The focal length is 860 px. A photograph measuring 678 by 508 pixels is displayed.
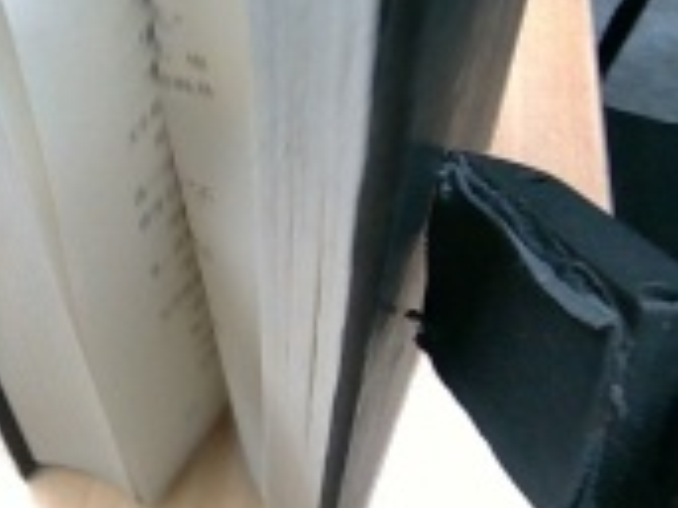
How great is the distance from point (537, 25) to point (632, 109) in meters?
1.048

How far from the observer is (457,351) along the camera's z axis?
4.12 inches

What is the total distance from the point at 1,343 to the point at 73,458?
0.128 ft

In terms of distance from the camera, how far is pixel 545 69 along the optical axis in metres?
0.280

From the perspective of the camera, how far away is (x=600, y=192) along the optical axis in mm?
250

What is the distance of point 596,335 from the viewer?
8.2 cm

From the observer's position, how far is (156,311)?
0.146 m

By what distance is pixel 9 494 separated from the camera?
178 mm

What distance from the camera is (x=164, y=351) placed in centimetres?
15.6

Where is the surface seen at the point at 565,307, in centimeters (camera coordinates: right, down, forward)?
(2.0, 0.5, 8.5)

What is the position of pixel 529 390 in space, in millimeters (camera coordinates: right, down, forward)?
(18, 14, 92)

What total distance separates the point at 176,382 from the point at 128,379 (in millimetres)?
17

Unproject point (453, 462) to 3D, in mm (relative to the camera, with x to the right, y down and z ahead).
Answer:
(23, 45, 196)

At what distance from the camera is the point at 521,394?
0.093m

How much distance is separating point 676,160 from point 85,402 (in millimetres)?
299

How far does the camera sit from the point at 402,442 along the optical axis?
19.8 centimetres
